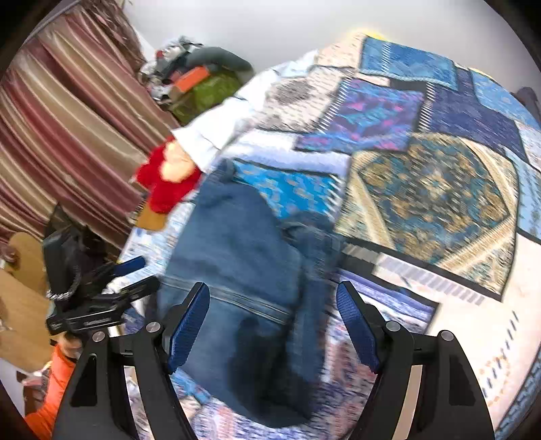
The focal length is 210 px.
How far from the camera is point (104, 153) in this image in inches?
44.84

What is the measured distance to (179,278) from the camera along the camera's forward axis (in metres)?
0.240

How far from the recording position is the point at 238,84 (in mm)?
1349

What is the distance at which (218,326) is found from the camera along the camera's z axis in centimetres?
17.1

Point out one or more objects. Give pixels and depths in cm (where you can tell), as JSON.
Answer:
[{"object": "striped curtain", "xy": [68, 135]}, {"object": "jeans", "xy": [233, 271], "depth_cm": 19.2}]

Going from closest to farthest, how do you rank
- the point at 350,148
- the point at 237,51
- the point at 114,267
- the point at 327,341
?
the point at 327,341
the point at 114,267
the point at 350,148
the point at 237,51

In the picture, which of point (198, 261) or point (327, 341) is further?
point (198, 261)

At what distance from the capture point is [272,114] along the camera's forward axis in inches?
17.27

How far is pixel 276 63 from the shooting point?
1.152m

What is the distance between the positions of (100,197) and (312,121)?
167.6 cm

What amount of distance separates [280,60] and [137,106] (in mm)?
1175

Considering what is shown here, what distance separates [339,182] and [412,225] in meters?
0.116

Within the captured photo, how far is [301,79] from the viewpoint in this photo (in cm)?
43.5

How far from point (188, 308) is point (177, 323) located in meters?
0.011

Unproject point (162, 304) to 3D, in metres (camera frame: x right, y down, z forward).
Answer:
(-0.149, 0.102, 0.241)

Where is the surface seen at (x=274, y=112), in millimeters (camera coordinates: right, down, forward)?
(5, -276, 439)

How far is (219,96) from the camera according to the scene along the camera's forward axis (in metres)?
1.257

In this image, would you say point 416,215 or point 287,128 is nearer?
point 416,215
